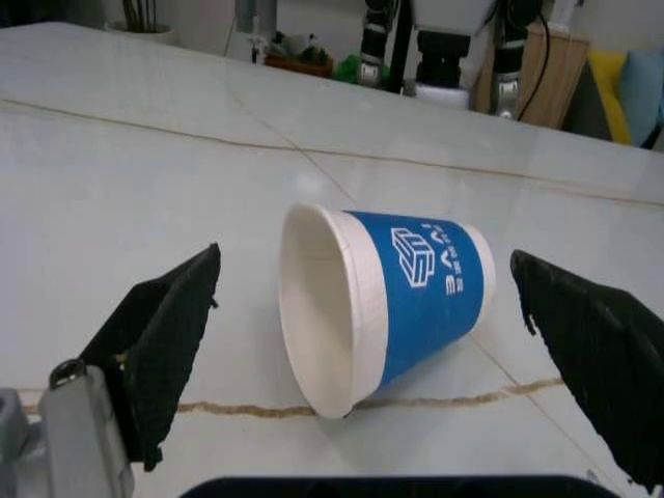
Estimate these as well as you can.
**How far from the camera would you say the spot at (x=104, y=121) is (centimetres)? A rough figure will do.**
41

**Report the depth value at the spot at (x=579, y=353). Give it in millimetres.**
89

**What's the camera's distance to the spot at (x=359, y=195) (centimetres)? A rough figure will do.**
36

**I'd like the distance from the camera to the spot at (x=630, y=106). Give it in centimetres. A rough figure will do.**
155

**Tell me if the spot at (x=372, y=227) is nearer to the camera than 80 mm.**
no

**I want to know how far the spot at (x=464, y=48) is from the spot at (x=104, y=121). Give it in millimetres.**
630

